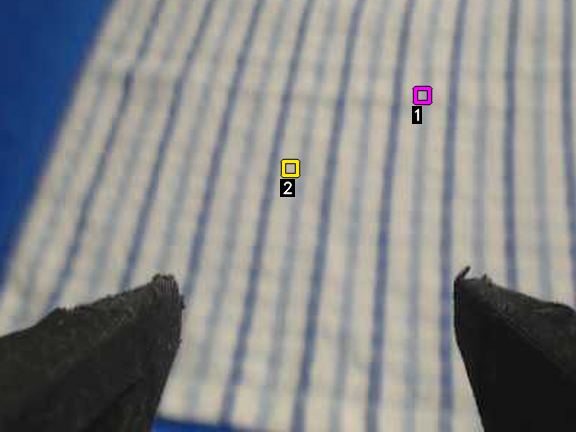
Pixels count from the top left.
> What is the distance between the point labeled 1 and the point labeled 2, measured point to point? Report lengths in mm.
About 78 millimetres
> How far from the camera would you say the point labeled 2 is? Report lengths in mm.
About 423 millimetres
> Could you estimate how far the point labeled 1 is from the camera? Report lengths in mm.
About 450 millimetres
